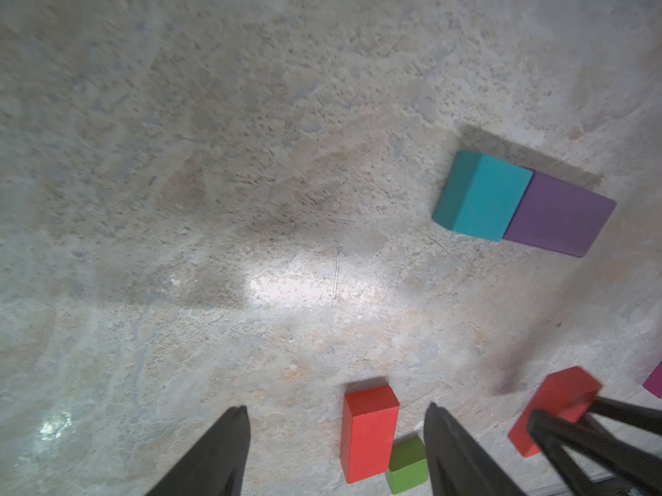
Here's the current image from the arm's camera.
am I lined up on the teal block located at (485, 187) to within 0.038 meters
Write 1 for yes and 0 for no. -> 0
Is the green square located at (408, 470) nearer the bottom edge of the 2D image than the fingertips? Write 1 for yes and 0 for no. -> 1.
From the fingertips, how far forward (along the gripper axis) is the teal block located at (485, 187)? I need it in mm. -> I'd say 48 millimeters.
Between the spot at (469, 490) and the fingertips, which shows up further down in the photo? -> In the photo, the spot at (469, 490) appears further down.
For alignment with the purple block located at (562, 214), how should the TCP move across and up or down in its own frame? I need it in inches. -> Move the gripper 4.0 inches to the right and 1.9 inches up.
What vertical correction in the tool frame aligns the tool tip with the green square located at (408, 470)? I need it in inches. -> The up/down move of the end effector in its own frame that lines it up with the green square located at (408, 470) is 4.7 inches down.
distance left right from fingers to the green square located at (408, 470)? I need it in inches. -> 1.9 inches to the right, roughly.
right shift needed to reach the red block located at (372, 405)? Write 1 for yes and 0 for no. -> 1
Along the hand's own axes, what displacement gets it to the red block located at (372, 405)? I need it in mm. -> The fingertips will meet the red block located at (372, 405) after a gripper-frame move of 19 millimeters to the right, 50 millimeters down and 42 millimeters forward.
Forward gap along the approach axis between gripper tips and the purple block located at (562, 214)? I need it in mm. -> 59 millimeters or so.
